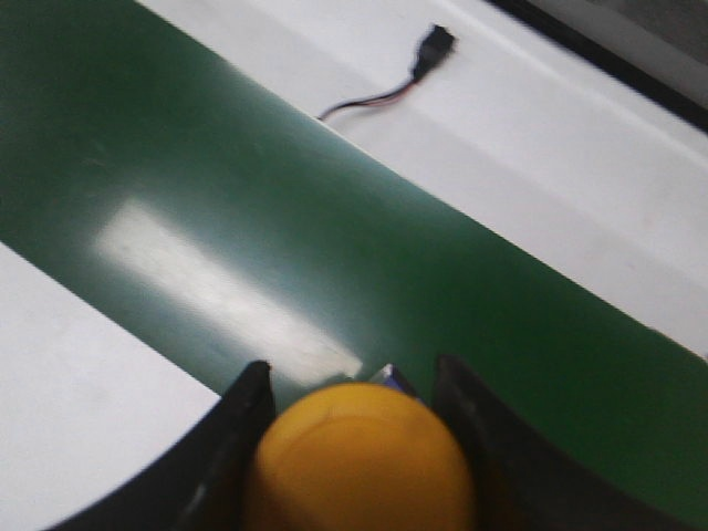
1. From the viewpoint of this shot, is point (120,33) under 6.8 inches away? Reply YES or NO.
NO.
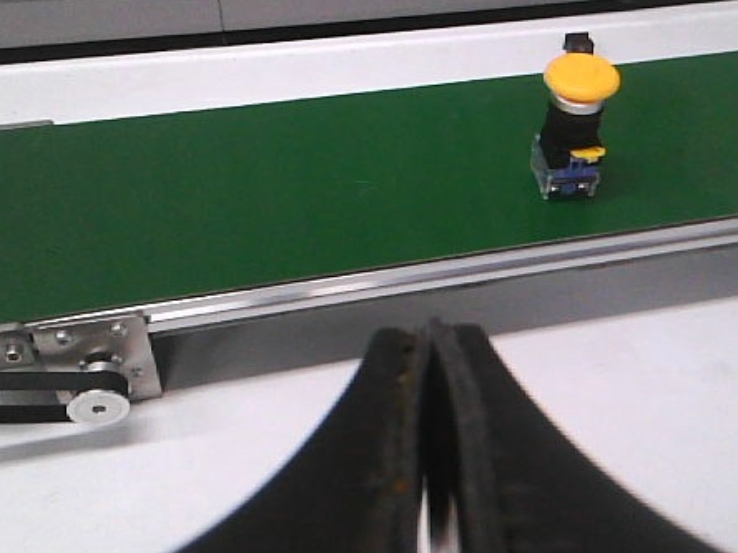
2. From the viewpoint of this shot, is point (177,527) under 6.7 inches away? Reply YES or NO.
NO.
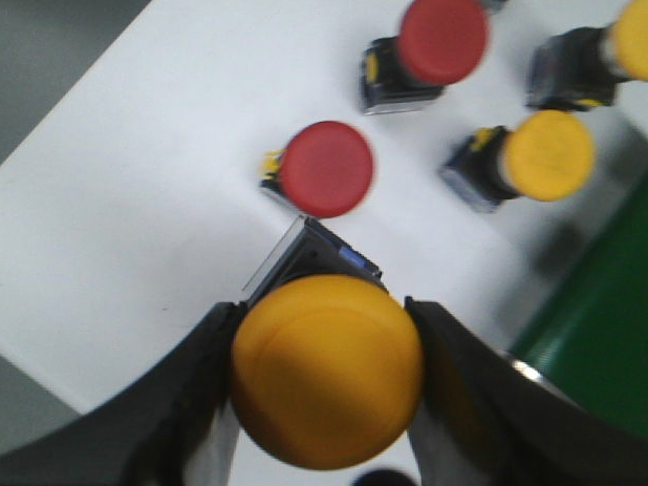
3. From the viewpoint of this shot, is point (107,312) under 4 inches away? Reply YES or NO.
NO.
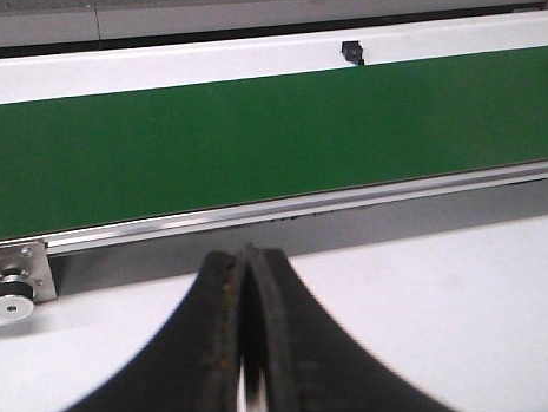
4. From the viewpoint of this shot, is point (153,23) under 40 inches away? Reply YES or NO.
YES.
